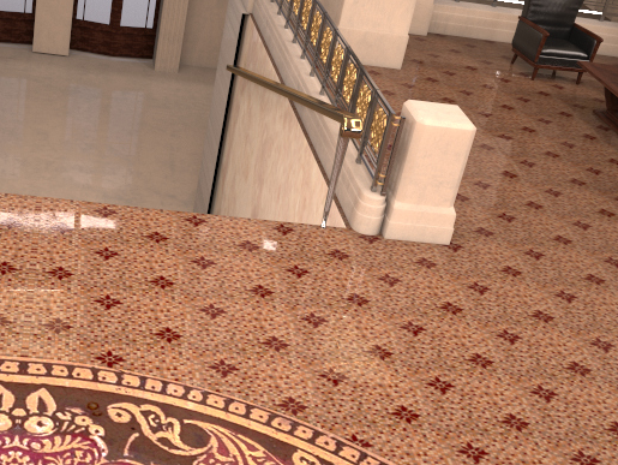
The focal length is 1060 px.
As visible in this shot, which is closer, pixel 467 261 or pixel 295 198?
pixel 467 261

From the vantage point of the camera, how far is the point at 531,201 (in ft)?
26.3

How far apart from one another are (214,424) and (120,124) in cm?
1158

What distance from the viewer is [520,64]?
1140 centimetres

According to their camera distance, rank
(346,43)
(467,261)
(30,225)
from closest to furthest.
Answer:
1. (30,225)
2. (467,261)
3. (346,43)

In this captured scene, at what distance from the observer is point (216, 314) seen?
18.6 ft

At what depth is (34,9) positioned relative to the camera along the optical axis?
17.9 meters

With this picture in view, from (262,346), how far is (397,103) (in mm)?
4470

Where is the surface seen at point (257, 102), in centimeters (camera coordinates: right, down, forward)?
(-51, -125, 1032)

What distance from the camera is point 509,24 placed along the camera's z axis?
12.0 metres

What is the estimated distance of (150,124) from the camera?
16081mm

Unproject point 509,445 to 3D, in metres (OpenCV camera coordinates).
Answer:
(0.95, 1.02, 5.15)

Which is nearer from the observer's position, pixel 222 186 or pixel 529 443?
pixel 529 443

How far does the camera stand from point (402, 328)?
594 centimetres

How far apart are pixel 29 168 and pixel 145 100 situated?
11.6 feet

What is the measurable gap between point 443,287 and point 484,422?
4.44ft

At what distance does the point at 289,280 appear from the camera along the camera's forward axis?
243 inches

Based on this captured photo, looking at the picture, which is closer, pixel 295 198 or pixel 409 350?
pixel 409 350

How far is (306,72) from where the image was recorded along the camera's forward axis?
8926 millimetres

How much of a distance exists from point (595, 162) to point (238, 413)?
16.9ft

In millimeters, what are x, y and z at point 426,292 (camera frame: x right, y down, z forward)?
(692, 360, 6387)

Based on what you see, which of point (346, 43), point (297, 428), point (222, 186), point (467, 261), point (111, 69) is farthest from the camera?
point (111, 69)

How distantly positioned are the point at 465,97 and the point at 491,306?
3.99 meters
